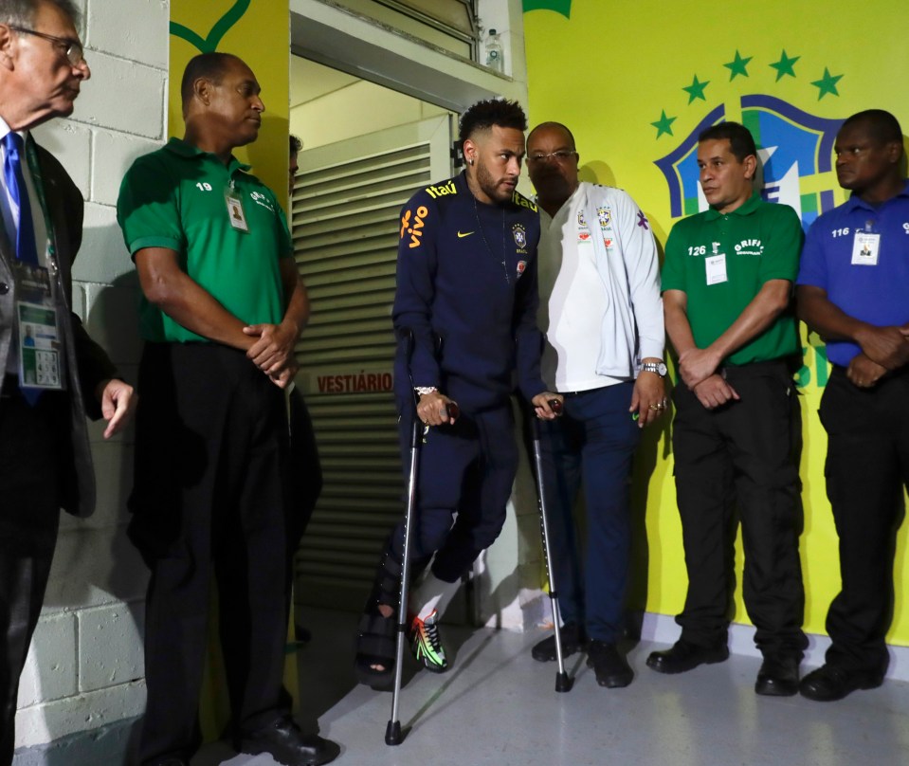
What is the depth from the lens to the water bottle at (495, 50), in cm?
393.8
